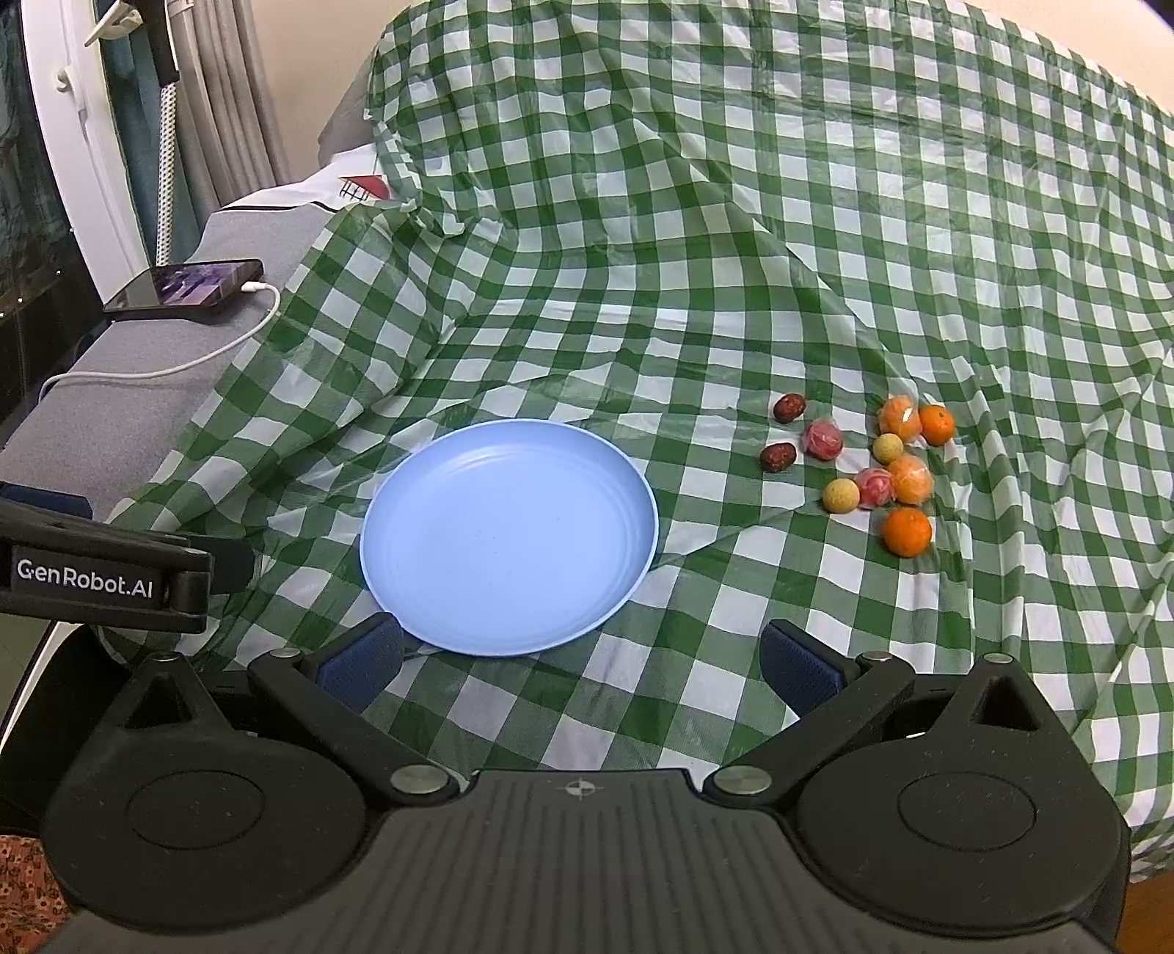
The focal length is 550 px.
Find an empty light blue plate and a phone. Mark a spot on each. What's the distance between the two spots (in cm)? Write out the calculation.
Empty light blue plate: at (507, 536), depth ≈ 37.0 cm
Phone: at (188, 288), depth ≈ 33.9 cm
Offset across the image ≈ 33.4 cm
Depth offset = 37.0 − 33.9 = 3.1 cm
Total distance = √(offset across the image² + depth offset²) = √(33.4² + 3.1²) = 33.5 cm
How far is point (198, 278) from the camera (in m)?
0.350
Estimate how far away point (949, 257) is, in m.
0.486
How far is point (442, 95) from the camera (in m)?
0.546
